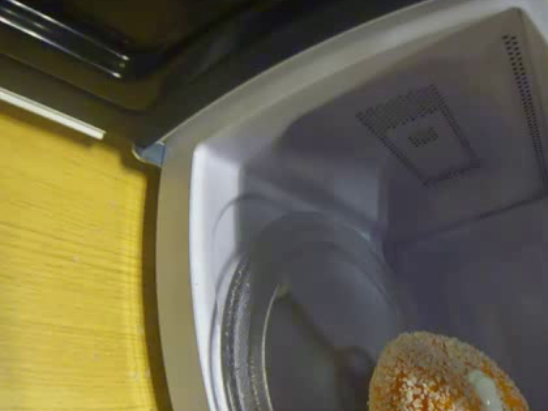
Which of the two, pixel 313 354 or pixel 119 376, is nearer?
pixel 119 376

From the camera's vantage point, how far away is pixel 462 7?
0.147m

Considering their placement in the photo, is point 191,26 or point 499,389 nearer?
point 499,389

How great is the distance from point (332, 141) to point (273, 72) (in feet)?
0.210

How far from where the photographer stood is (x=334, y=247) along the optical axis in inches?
10.82

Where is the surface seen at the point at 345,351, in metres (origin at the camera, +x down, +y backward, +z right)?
(0.098, -0.234, 0.039)

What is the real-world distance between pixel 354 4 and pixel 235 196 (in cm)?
12.0

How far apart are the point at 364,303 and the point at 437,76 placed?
0.175 meters

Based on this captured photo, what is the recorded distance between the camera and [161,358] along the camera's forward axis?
7.83 inches

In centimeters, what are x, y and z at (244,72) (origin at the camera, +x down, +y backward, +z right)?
(-6.9, -18.8, -1.9)

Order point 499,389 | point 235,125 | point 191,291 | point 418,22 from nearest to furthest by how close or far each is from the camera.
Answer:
point 499,389, point 418,22, point 191,291, point 235,125

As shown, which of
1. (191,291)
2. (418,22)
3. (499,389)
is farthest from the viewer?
(191,291)

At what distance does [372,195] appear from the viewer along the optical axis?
0.962 feet

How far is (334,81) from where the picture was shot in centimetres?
18.7

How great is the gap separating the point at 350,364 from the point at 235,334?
9.0 cm

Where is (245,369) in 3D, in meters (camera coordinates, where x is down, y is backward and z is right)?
(0.080, -0.175, -0.017)

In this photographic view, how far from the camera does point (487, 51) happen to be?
164mm

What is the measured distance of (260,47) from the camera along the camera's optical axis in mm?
178

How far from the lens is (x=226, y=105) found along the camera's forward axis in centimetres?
20.5

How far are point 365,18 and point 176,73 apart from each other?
9.0 centimetres

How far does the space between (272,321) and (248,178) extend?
8.8 centimetres

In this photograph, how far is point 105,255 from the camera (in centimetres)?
20.0

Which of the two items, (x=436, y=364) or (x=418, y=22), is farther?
(x=418, y=22)
